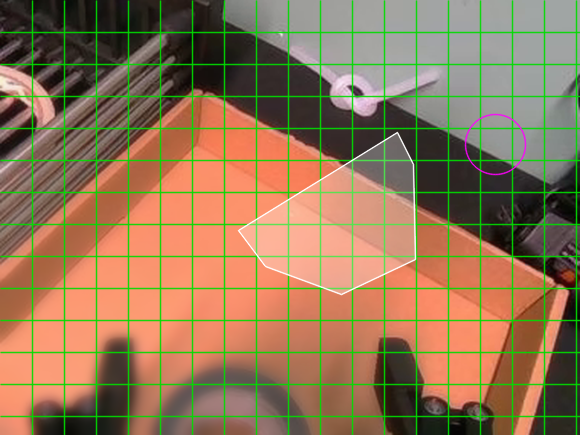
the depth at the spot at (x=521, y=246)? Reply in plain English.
It's roughly 29.6 centimetres from the lens.

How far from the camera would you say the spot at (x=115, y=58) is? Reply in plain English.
I'd say 34.4 centimetres.

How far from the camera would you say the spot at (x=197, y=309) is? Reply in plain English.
27.8 centimetres.

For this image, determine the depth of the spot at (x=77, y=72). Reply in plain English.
Close to 34.0 centimetres.

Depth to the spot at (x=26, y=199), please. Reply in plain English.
Approximately 23.8 centimetres.

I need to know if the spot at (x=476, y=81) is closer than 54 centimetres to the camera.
yep

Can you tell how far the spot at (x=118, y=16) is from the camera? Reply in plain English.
It's roughly 31.6 centimetres from the lens.

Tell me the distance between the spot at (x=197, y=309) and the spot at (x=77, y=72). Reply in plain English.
About 16.4 centimetres, straight-line.

